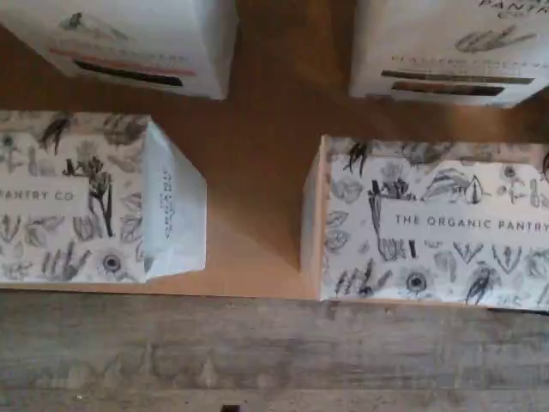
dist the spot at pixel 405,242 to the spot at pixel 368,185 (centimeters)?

2.5

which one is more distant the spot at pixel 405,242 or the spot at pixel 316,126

spot at pixel 316,126

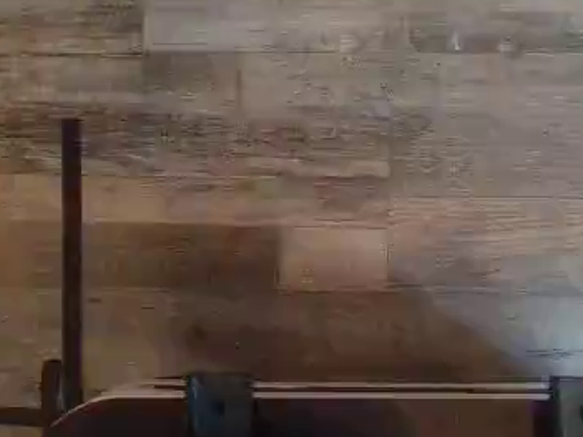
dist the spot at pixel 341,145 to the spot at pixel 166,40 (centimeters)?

20.4

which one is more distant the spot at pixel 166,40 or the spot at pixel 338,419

spot at pixel 166,40

